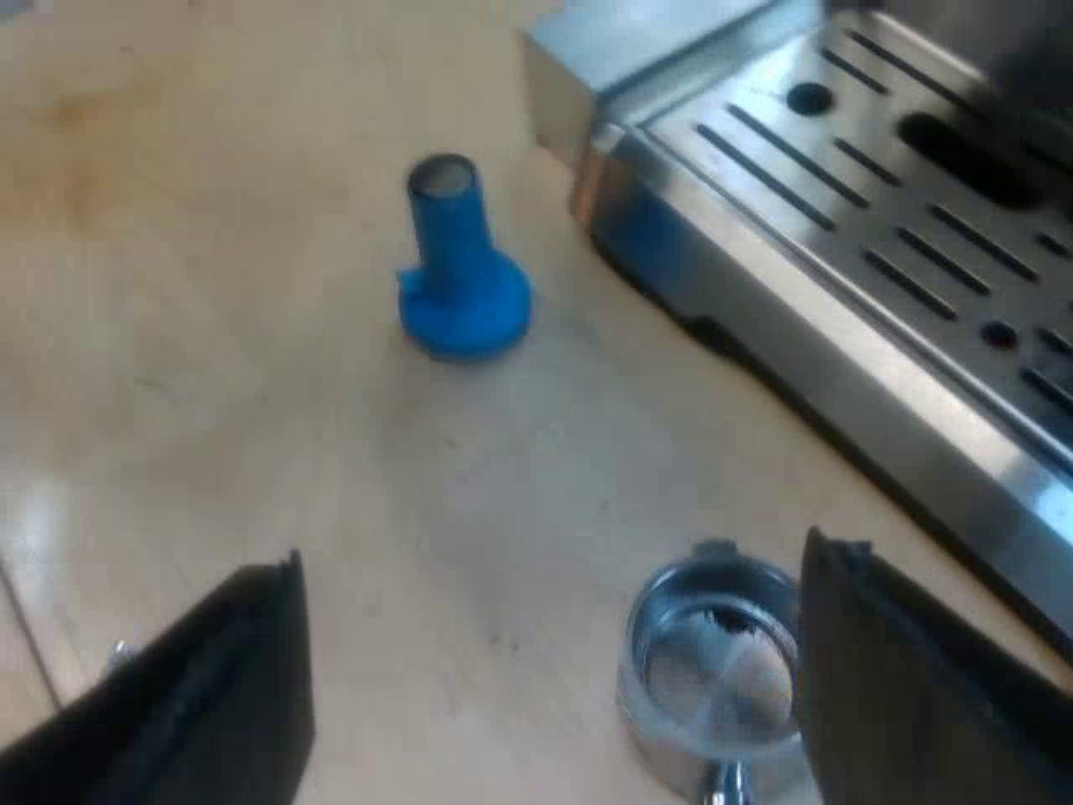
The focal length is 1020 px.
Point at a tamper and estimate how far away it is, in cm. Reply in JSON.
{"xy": [458, 269], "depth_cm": 36.6}
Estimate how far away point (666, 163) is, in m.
0.36
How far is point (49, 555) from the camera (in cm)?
35.7
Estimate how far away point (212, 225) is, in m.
0.45
